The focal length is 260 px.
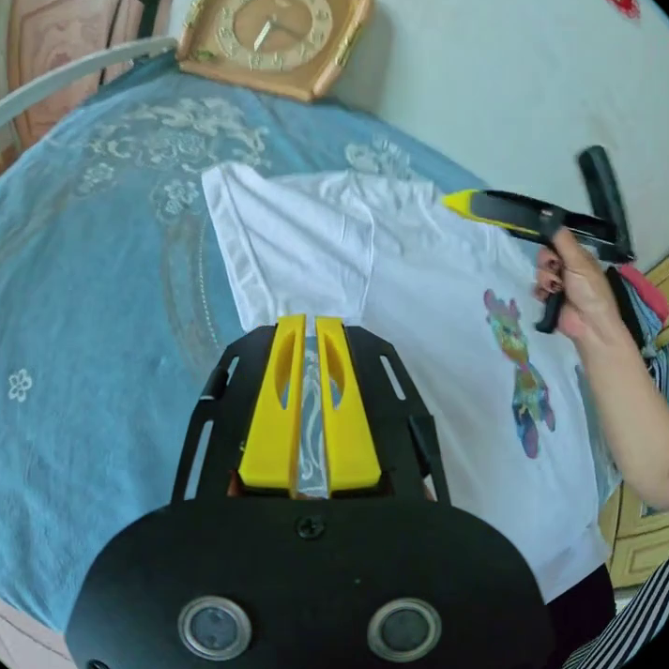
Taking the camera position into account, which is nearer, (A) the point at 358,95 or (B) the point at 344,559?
(B) the point at 344,559

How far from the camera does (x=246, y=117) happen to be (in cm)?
41.3

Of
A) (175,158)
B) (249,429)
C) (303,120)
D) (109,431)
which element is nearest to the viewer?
(249,429)

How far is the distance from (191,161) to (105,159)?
142 millimetres

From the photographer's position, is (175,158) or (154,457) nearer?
(154,457)

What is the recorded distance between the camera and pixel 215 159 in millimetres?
325

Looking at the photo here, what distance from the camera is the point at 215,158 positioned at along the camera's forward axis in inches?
12.87

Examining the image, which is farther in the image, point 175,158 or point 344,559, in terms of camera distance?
point 175,158

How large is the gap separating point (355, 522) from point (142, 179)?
41.8 centimetres

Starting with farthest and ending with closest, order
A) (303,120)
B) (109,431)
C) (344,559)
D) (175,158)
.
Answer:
(303,120), (175,158), (109,431), (344,559)

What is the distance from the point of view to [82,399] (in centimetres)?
15.1

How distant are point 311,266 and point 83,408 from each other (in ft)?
0.884

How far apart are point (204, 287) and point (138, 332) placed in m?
0.078

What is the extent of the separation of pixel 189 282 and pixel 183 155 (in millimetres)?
248

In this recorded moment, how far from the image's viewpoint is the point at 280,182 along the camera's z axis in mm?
339

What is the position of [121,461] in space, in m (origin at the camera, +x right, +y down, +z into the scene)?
(-0.164, 0.101, 0.149)

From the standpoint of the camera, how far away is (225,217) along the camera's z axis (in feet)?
0.916

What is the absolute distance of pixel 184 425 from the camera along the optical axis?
0.602ft

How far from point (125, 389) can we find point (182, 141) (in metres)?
0.402

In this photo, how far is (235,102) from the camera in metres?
0.430

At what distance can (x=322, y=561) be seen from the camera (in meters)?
0.042

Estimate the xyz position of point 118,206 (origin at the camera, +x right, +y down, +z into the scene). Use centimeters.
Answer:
(-26.0, -15.6, 22.9)

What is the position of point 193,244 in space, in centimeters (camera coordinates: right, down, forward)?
(-15.4, -10.0, 25.4)
